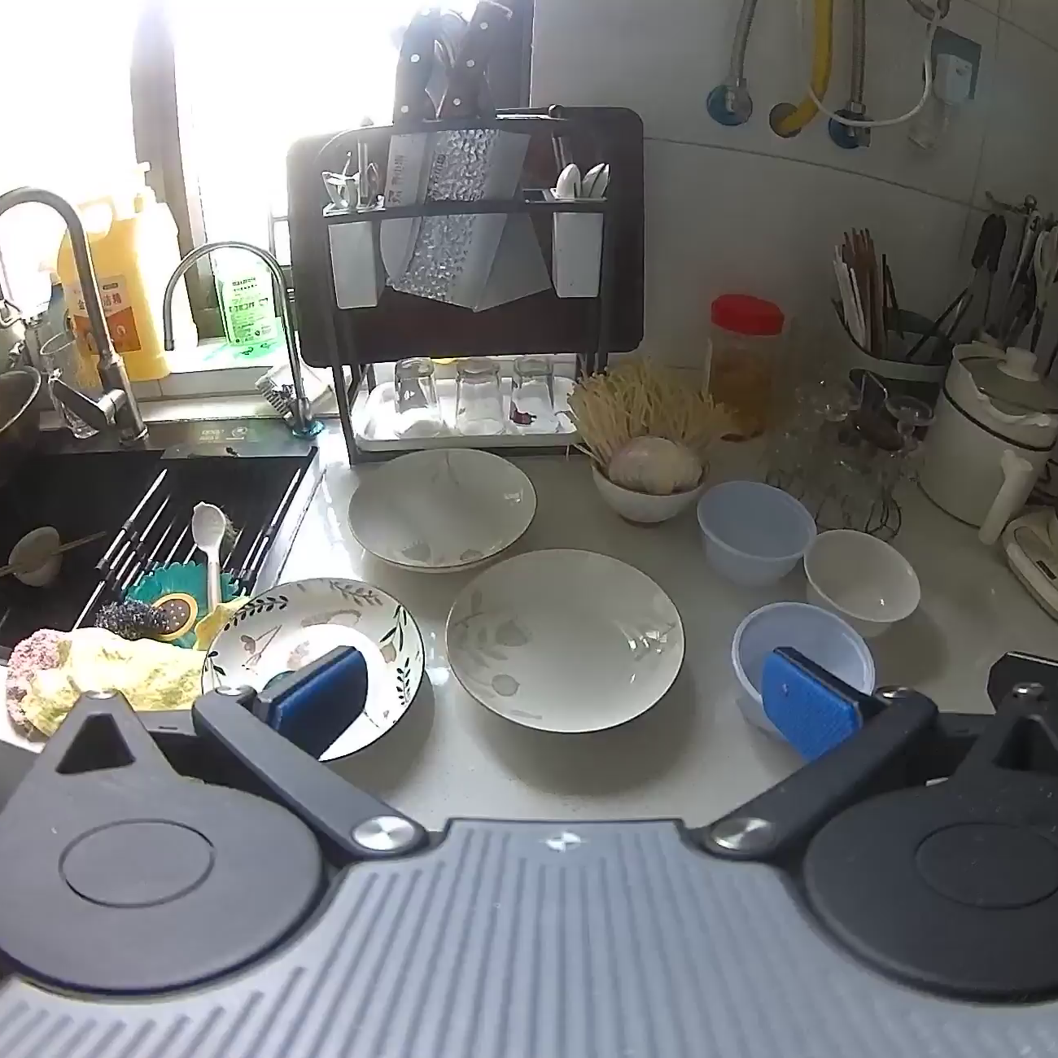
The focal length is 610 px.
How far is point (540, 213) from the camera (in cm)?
55.8
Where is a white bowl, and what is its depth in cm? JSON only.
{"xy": [759, 531], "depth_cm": 62.2}
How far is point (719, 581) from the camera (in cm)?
57.3
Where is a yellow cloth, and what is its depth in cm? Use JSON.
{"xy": [153, 674], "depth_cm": 42.5}
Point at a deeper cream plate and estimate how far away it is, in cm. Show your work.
Position in the image: (443, 509)
Edge pixels: (349, 515), (535, 505)
Size in the image = sqrt((535 - 349)^2 + (515 - 505)^2) = 186 px
True size ≈ 18.5 cm
Depth = focal length * true size / size in the image = 610 * 18.5 / 186 = 60.7 cm
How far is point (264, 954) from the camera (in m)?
0.04
